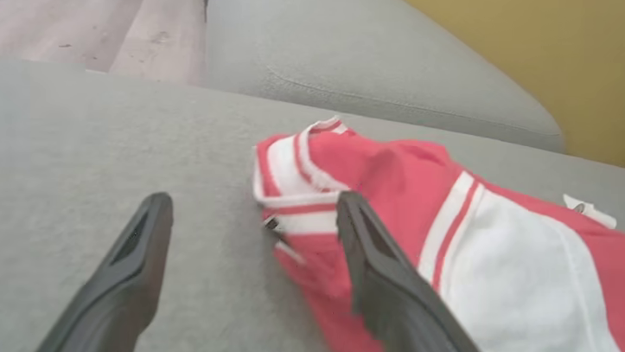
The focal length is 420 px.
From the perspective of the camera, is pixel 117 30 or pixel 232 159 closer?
pixel 232 159

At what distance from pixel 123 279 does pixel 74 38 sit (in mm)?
1423

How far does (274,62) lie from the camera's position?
0.60 meters

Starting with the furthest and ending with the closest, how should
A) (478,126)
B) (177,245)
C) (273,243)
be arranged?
(478,126)
(273,243)
(177,245)

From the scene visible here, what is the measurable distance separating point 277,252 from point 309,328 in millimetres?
39

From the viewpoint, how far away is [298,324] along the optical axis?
196mm

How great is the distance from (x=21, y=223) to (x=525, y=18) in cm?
100.9

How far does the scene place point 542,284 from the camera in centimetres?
23.5

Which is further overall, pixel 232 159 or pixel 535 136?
pixel 535 136

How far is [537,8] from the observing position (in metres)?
0.91

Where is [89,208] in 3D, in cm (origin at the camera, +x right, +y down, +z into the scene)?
(-11.8, 1.7, 20.9)

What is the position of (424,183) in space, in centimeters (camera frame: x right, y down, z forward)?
(6.0, 0.4, 24.2)

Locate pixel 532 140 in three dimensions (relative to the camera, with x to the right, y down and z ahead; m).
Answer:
(0.341, -0.056, 0.708)

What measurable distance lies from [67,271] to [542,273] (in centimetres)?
23.9

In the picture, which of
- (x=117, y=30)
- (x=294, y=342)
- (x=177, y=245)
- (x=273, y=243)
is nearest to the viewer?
(x=294, y=342)

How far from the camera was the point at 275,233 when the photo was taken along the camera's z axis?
23.7cm

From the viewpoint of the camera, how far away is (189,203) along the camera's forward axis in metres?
0.23

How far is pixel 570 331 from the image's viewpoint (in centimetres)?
22.4

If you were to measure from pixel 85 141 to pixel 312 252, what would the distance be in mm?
173

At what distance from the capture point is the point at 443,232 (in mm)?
223

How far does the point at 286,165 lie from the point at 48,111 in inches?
7.43

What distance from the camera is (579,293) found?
0.24 m

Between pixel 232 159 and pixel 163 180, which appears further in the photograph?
pixel 232 159
